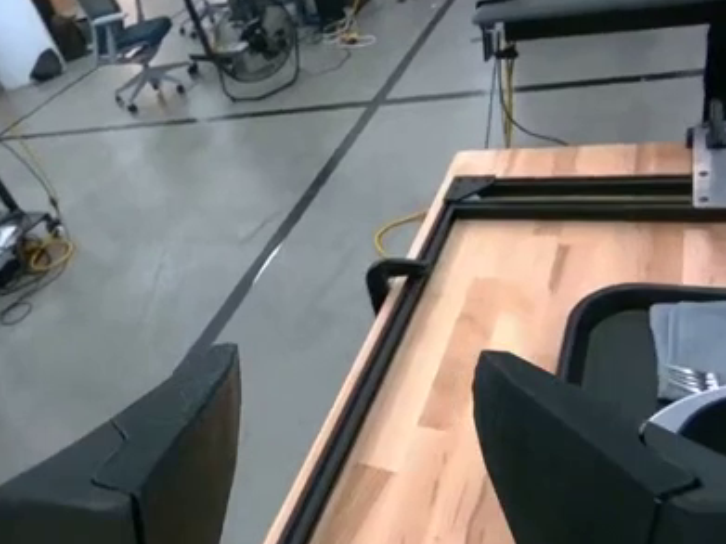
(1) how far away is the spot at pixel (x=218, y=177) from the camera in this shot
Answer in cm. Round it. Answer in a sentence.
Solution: The spot at pixel (x=218, y=177) is at a depth of 310 centimetres.
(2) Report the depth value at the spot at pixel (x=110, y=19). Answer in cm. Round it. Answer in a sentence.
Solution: The camera sees the spot at pixel (x=110, y=19) at a depth of 388 centimetres.
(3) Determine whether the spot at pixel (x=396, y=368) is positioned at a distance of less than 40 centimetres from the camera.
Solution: No
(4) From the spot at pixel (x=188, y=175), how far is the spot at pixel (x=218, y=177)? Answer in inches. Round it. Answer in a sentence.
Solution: distance from the spot at pixel (x=188, y=175) to the spot at pixel (x=218, y=177) is roughly 9 inches
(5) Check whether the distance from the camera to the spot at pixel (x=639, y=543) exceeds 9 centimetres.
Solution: No
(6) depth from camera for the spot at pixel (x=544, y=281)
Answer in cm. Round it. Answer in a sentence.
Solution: The spot at pixel (x=544, y=281) has a depth from the camera of 71 centimetres.
